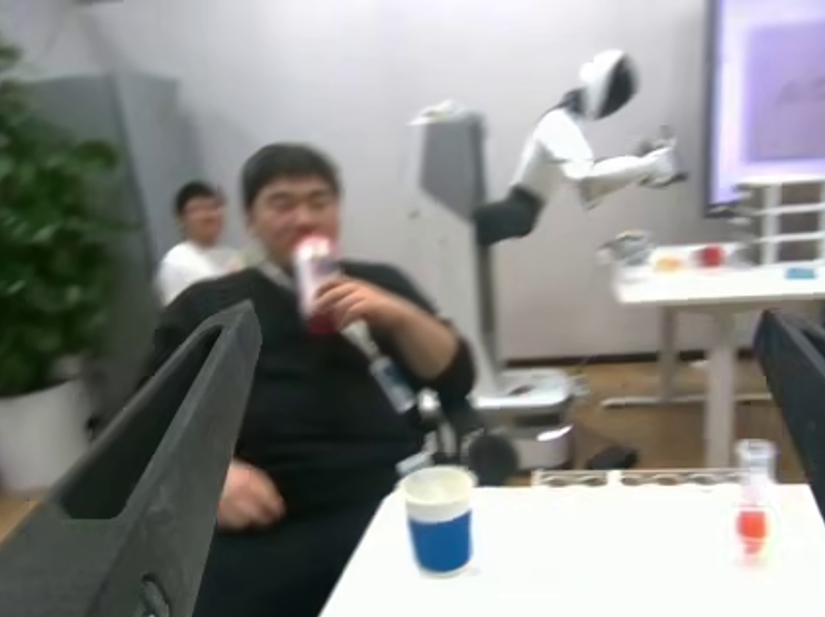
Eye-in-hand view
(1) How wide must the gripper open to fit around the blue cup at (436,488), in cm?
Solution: Maybe 5.9 cm.
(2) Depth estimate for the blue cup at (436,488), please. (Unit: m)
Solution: Its depth is about 0.647 m.
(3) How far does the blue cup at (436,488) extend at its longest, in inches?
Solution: About 4.1 in.
